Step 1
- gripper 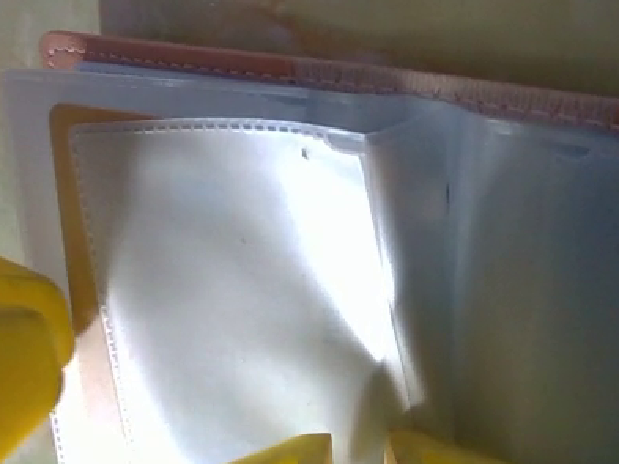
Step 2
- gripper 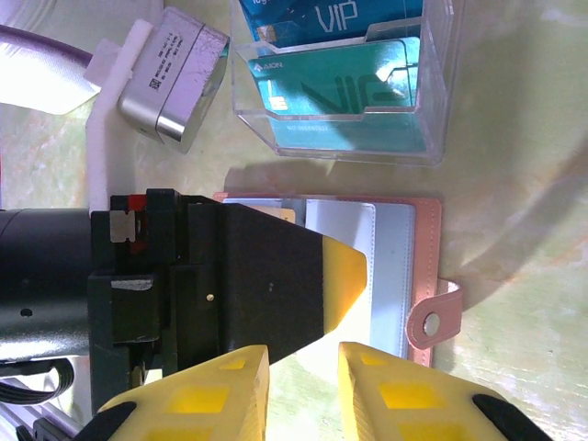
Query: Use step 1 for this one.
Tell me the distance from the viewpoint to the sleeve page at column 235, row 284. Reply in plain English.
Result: Close to 0.093 m.
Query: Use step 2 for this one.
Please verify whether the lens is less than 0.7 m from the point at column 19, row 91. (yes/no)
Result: Yes
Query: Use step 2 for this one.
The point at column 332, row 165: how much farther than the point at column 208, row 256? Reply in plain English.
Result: Close to 0.096 m.
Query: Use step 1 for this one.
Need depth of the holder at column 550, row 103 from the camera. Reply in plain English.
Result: Roughly 0.069 m.
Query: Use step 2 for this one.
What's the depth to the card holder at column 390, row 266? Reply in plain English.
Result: About 0.186 m from the camera.
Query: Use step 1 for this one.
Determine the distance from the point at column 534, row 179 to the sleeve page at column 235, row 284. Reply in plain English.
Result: Around 0.046 m.
